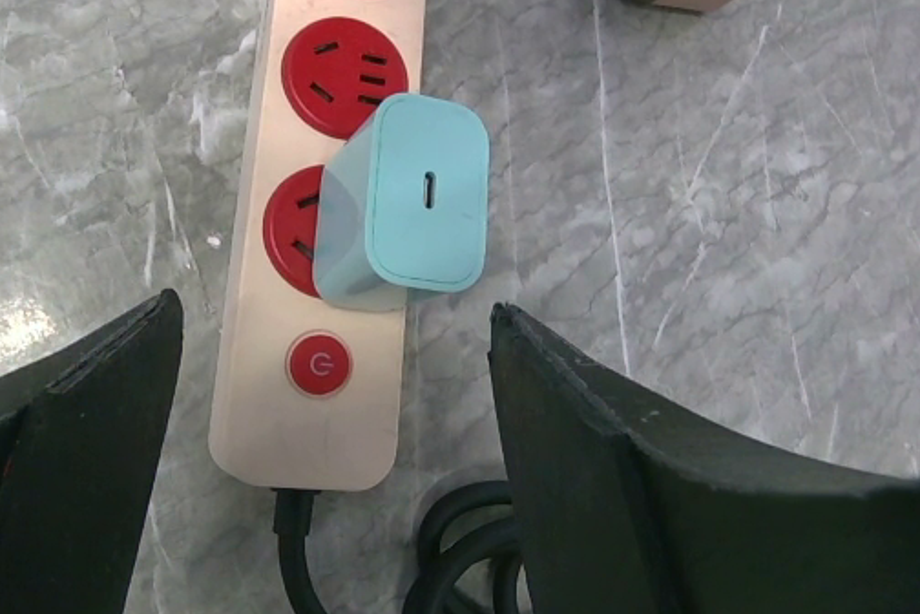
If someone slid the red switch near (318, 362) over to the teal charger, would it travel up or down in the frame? Up
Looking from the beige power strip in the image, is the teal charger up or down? Up
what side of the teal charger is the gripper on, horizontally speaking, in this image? Left
